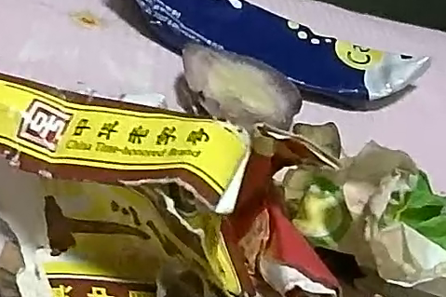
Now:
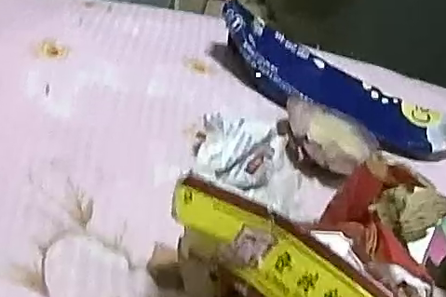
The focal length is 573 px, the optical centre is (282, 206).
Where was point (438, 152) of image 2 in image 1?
[376, 99]
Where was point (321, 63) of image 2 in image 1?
[238, 3]
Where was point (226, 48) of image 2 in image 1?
out of view
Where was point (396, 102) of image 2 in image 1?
[329, 42]
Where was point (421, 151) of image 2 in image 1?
[354, 99]
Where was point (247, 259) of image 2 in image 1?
moved
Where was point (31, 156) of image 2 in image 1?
out of view
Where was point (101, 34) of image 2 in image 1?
out of view
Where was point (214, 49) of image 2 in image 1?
out of view
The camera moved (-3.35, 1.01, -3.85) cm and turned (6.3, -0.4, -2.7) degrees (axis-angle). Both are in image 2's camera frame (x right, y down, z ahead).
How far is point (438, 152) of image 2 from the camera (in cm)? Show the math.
Same point in image 1: (376, 99)
Lens distortion: too large to triangulate
Depth by eye ≈ 27.2 cm
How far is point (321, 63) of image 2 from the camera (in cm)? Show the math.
Same point in image 1: (238, 3)
Lens distortion: too large to triangulate
Depth by eye ≈ 28.6 cm
